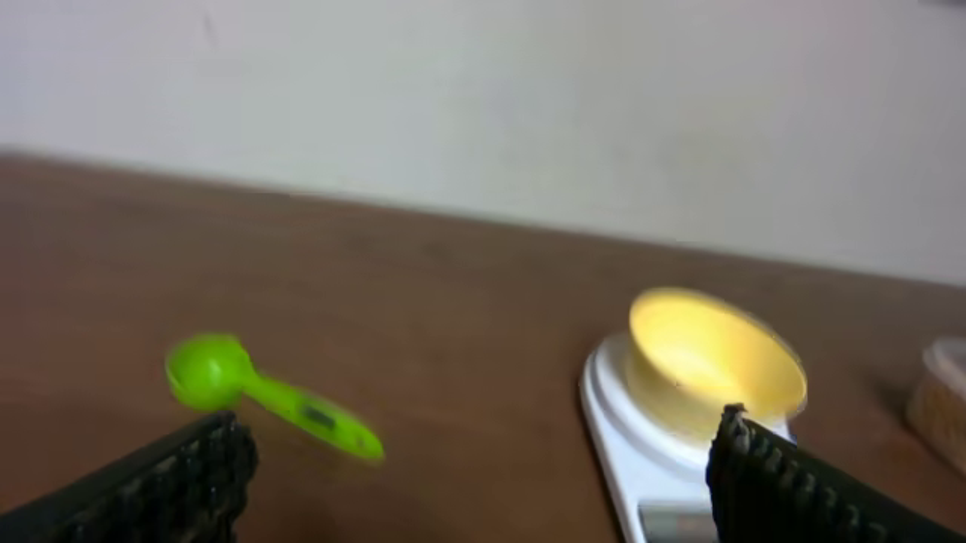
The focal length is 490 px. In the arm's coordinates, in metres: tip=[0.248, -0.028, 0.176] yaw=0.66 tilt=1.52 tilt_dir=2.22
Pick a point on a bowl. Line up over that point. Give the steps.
Bowl: at (710, 358)
Going straight down, the gripper lands: below the picture
Error right in the picture ≈ 0.205 m
Error up in the picture ≈ 0.236 m
Picture right, in the arm's axes = (cos(yaw), sin(yaw)) = (cos(0.66), sin(0.66)) = (0.790, 0.613)
Picture up, in the arm's axes = (-sin(yaw), cos(yaw)) = (-0.613, 0.790)
Move = error right × picture right + error up × picture up = 0.205 × (0.790, 0.613) + 0.236 × (-0.613, 0.790) = (0.017, 0.312) m
Goal = tip + move = (0.248, -0.028) + (0.017, 0.312) = (0.265, 0.284) m
Distance to move = √(0.017² + 0.312²) = 0.312 m
Already lined up (within 0.02 m)? 0.312 ≥ 0.02, so no
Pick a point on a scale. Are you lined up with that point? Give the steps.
Scale: at (627, 438)
Going straight down, the gripper lands: below the picture
Error right in the picture ≈ 0.124 m
Error up in the picture ≈ 0.162 m
Picture right, in the arm's axes = (cos(yaw), sin(yaw)) = (cos(0.66), sin(0.66)) = (0.790, 0.613)
Picture up, in the arm's axes = (-sin(yaw), cos(yaw)) = (-0.613, 0.790)
Move = error right × picture right + error up × picture up = 0.124 × (0.790, 0.613) + 0.162 × (-0.613, 0.790) = (-0.001, 0.204) m
Goal = tip + move = (0.248, -0.028) + (-0.001, 0.204) = (0.247, 0.176) m
Distance to move = √((-0.001)² + 0.204²) = 0.204 m
Lined up (within 0.02 m)? 0.204 ≥ 0.02, so no
